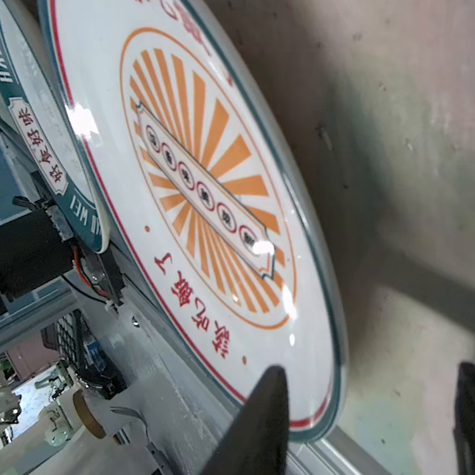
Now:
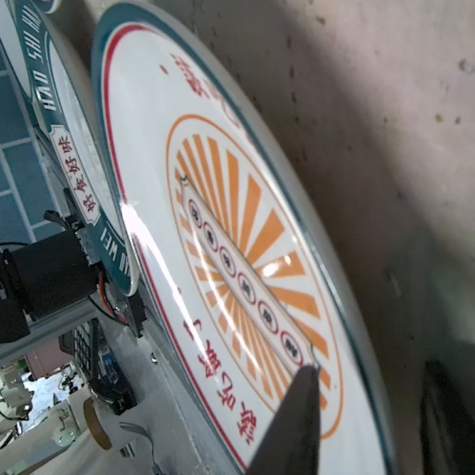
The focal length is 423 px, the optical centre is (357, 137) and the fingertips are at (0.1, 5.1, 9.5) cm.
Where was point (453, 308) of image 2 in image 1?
[372, 140]
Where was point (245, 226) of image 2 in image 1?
[196, 130]
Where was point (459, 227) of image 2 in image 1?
[366, 56]
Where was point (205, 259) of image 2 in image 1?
[167, 185]
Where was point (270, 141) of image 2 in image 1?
[209, 16]
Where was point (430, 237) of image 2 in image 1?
[347, 77]
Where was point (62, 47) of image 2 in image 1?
[10, 0]
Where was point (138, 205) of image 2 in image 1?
[100, 147]
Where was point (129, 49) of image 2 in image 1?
out of view
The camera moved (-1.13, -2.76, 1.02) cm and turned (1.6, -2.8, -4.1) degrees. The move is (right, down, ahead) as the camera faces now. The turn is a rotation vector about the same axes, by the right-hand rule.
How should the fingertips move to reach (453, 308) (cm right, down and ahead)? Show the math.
Same point in image 1: (372, 140)
Lens distortion: small, but non-square pixels can throw off triangulation
Estimated depth ≈ 8.2 cm
Right of the camera ≈ 1.9 cm
Down from the camera ≈ 3.1 cm
Offset = (right, down, depth) - fingertips = (1.9, 3.1, 8.2) - (0.1, 5.1, 9.5) = (1.8, -2.0, -1.3) cm
Between the fingers? no
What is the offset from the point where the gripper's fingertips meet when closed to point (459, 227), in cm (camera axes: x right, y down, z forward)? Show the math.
Same point in image 1: (366, 56)
Lens distortion: small
With the camera's turn undone = (366, 56) rotated by (-1.6, 2.8, 4.1) degrees = (392, 70)
Shift in y = 70 - 227 = -157 px
Pixels from centre = 70 - 137 = -67 px
Depth = (focal length * move down - pixels from centre * move ahead) / shift = (423 * (-2.76) - (-67) * 1.02) / (-157) = (-1167.48 - (-68.34)) / (-157) = -1099.14 / (-157) = 7.0 cm
Right of the camera = (x - centre x) * depth / focal length = (459 - 357) * 7.0 / 423 = 1.7 cm
Down from the camera = (y - centre y) * depth / focal length = (227 - 137) * 7.0 / 423 = 1.5 cm
Offset = (right, down, depth) - fingertips = (1.7, 1.5, 7.0) - (0.1, 5.1, 9.5) = (1.6, -3.6, -2.5) cm
Between the fingers? no
